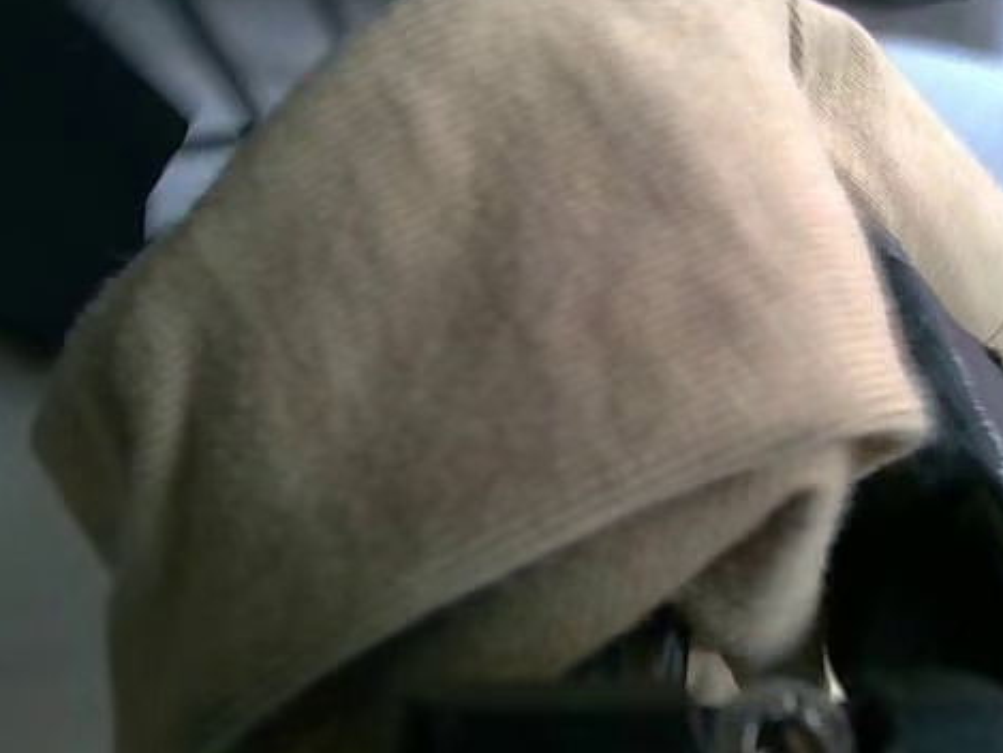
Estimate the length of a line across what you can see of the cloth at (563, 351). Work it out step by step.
True span ≈ 10.4 cm
Edges: (114, 737), (893, 69)
Span in the image = √((893 - 114)² + (737 - 69)²) = 1026 px
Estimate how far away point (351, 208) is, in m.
0.061
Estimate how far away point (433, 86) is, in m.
0.062
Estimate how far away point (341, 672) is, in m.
0.067
